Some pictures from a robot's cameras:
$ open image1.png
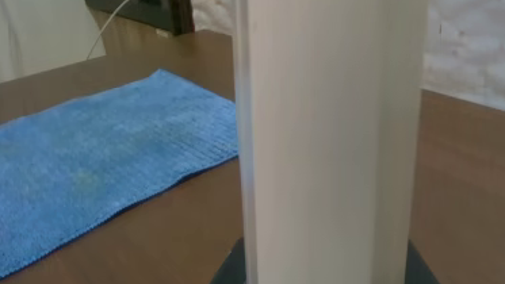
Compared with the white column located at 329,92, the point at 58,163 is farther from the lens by 44.0 centimetres.
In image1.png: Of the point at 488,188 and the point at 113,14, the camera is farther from the point at 113,14.
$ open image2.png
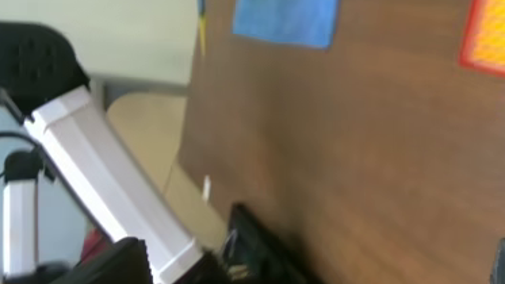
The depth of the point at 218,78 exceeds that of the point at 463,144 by 49.1 centimetres.
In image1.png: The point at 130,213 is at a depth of 39.8 centimetres.
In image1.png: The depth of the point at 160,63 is 75.4 centimetres.
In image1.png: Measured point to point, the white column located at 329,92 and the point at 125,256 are 32.8 centimetres apart.
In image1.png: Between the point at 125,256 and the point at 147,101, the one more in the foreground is the point at 125,256.
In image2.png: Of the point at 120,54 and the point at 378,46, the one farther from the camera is the point at 120,54.
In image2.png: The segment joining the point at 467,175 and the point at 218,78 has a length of 56.2 centimetres.
